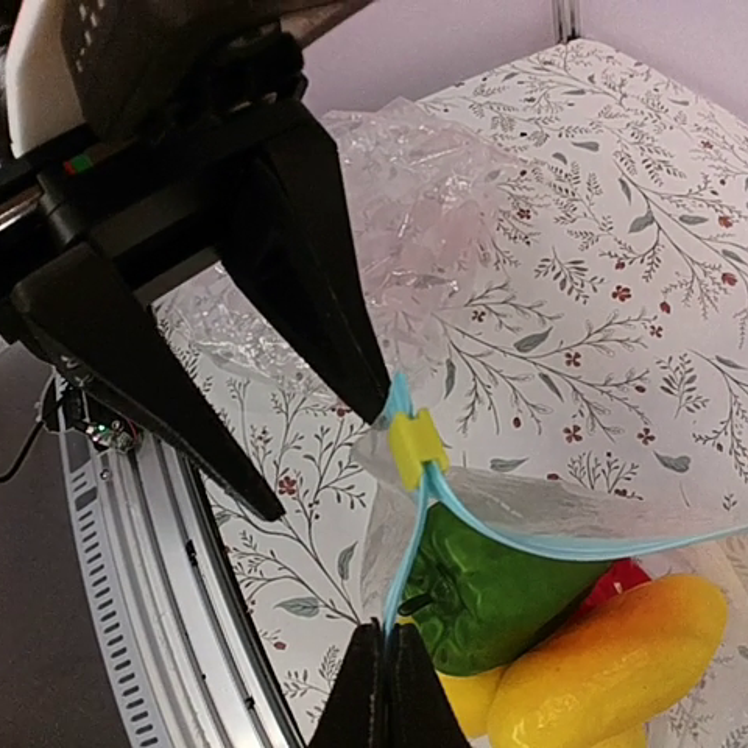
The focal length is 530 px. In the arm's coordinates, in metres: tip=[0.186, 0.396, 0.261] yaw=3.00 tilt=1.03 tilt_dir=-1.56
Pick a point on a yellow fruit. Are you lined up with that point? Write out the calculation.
Yellow fruit: pixel (638, 653)
Spot straight below the gripper: (452, 656)
Gap right in the image ≈ 0.071 m
Gap up in the image ≈ -0.008 m
Image right, in the arm's axes = (cos(yaw), sin(yaw)) = (cos(3.00), sin(3.00)) = (-0.990, 0.141)
Image up, in the arm's axes = (-sin(yaw), cos(yaw)) = (-0.141, -0.990)
Move = gap right * image right + gap up * image up = 0.071 * (-0.990, 0.141) + (-0.008) * (-0.141, -0.990) = (-0.069, 0.018) m
New position = tip + move = (0.186, 0.396) + (-0.069, 0.018) = (0.117, 0.414) m
Distance to move = sqrt((-0.069)^2 + 0.018^2) = 0.071 m
Lined up (within 0.02 m)? 0.071 >= 0.02, so no
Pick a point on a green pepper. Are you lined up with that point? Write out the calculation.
Green pepper: pixel (482, 600)
Spot straight below the gripper: (452, 656)
Gap right in the image ≈ 0.013 m
Gap up in the image ≈ 0.019 m
Image right, in the arm's axes = (cos(yaw), sin(yaw)) = (cos(3.00), sin(3.00)) = (-0.990, 0.141)
Image up, in the arm's axes = (-sin(yaw), cos(yaw)) = (-0.141, -0.990)
Move = gap right * image right + gap up * image up = 0.013 * (-0.990, 0.141) + 0.019 * (-0.141, -0.990) = (-0.016, -0.017) m
New position = tip + move = (0.186, 0.396) + (-0.016, -0.017) = (0.170, 0.379) m
Distance to move = sqrt((-0.016)^2 + (-0.017)^2) = 0.023 m
Lined up (within 0.02 m)? 0.023 >= 0.02, so no
